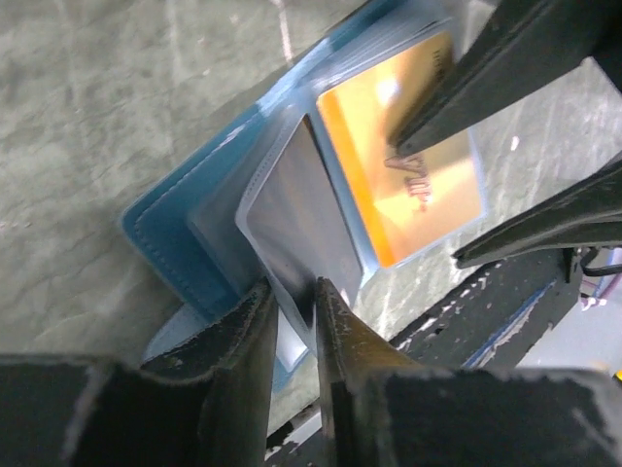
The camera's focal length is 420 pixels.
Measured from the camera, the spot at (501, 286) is 12.2in away.
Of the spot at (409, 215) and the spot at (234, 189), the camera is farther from the spot at (409, 215).
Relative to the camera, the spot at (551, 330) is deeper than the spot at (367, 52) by 9.9in.
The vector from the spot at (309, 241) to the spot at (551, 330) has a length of 14.1in.
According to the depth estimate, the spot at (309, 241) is 5.8in from the camera.
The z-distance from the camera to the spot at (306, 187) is 5.7in.
